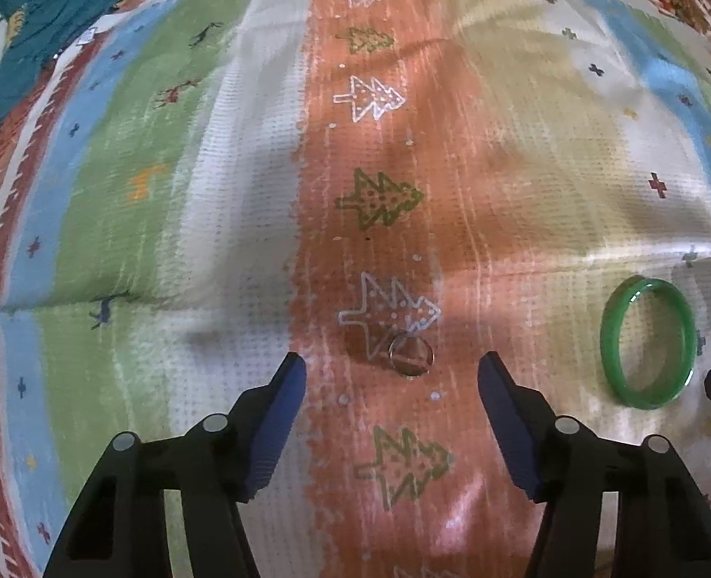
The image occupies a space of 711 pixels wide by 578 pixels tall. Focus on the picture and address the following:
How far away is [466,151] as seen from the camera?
16.2cm

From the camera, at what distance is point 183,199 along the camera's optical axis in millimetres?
163

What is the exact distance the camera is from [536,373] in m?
0.13

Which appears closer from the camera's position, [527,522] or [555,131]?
[527,522]

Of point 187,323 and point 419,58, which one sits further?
point 419,58

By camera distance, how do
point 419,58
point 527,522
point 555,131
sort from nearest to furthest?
1. point 527,522
2. point 555,131
3. point 419,58

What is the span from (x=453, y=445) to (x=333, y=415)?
0.172 feet

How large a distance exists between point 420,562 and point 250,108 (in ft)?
0.84

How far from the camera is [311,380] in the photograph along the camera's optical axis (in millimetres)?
137

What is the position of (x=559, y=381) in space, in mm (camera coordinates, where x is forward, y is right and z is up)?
(131, 93, -44)

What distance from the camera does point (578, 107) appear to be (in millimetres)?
165

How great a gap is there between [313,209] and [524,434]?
133 mm

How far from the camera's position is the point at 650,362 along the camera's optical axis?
125 millimetres

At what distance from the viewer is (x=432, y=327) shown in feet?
0.46

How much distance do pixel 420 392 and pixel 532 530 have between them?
0.09 metres

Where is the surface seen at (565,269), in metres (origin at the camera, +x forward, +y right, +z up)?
(0.138, 0.099, 0.009)

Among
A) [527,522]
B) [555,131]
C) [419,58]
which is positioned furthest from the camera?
[419,58]

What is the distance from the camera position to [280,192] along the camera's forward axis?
0.538ft

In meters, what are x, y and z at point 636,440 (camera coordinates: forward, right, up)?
(0.117, 0.144, -0.083)

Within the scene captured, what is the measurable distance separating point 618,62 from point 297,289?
1.089 ft

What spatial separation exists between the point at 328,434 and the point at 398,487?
0.04 meters

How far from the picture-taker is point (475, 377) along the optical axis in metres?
0.14
